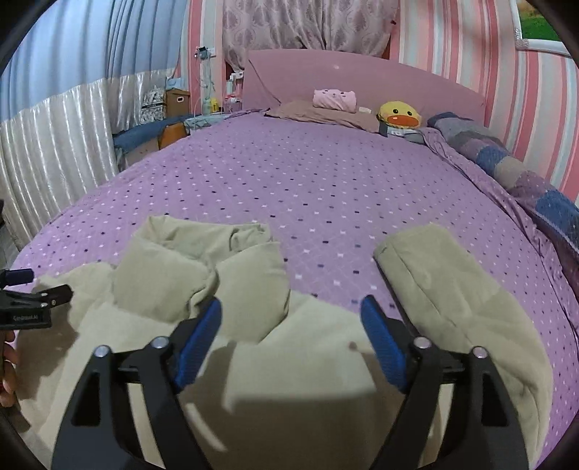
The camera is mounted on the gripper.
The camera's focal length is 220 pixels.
What depth does the camera see the point at (312, 334) at (centimetres)? Number only. 16.9
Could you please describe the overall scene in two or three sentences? The scene is a bedroom containing a bed with a purple dotted cover and a pink headboard, set against striped walls and curtains. A large khaki garment is laid out on the near part of the bed, while a yellow plush item and a pink bundle rest near the headboard. Dark gripper jaws with blue pads extend into the view from the bottom edge.
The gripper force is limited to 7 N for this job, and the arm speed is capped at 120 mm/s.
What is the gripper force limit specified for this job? The gripper force limit is 7 N.
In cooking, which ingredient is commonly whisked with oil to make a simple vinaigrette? Vinegar
Say the depth of the pink folded cloth at (335, 101). Answer in centimetres. Number only. 124.5
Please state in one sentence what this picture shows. The picture shows a khaki garment spread across a bed with a purple dotted cover, with the dark jaws of a gripper visible in the foreground.
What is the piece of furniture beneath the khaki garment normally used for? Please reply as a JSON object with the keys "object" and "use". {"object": "bed", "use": "sleeping and resting"}
Depth comparison between the pink headboard at (362, 87) and the jacket at (290, 362): which is farther? pink headboard
